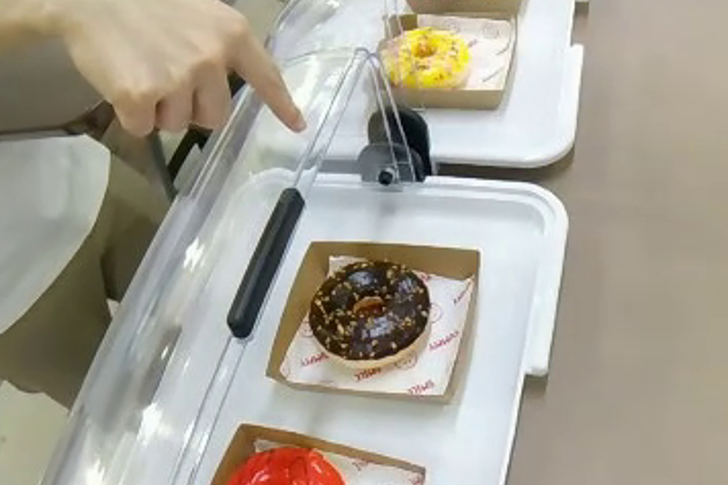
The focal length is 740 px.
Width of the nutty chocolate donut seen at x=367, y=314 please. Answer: 3.5 inches
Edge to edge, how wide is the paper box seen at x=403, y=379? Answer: 5.8 inches
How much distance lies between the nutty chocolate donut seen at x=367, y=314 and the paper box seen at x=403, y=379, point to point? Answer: 2.2 inches
